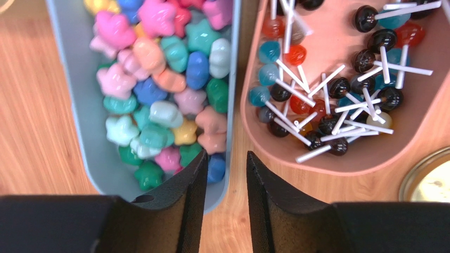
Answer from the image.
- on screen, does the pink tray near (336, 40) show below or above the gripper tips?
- above
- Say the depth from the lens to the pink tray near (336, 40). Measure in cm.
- 14.8cm
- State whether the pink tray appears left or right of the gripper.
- right
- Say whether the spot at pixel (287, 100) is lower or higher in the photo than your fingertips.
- higher
